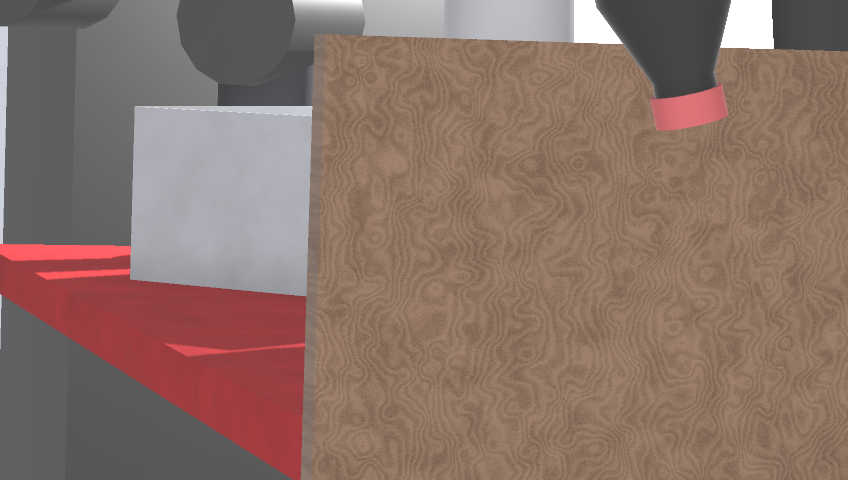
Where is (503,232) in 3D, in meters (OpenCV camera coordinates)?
(0.035, -0.003, 1.396)

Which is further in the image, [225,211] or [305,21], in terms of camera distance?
[305,21]

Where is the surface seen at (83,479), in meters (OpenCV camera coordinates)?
(-0.427, 0.300, 3.975)

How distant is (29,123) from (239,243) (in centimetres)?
219.7

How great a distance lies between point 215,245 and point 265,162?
0.235 feet

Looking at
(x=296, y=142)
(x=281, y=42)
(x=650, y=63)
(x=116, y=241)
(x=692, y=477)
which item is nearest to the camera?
(x=650, y=63)

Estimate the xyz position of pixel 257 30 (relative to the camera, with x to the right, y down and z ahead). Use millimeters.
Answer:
(-125, -157, 2371)

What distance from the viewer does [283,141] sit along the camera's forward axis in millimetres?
2119

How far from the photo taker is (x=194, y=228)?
2166mm

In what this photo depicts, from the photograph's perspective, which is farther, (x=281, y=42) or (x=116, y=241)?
(x=116, y=241)

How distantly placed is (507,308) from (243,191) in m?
0.760

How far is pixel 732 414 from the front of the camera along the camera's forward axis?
143.1 cm

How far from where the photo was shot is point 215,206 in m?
2.154

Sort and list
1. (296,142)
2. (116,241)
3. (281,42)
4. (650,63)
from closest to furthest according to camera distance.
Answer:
(650,63) → (296,142) → (281,42) → (116,241)

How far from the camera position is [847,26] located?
5.459 ft

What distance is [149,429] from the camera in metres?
3.993

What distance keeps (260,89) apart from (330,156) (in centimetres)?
102.8

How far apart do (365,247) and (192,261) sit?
0.800 metres

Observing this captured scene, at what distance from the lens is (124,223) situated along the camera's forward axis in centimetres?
396.5

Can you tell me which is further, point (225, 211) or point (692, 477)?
point (225, 211)

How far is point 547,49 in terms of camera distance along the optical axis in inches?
54.93

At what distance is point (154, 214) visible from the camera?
218.6 cm

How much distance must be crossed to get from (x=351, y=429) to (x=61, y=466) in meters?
2.653
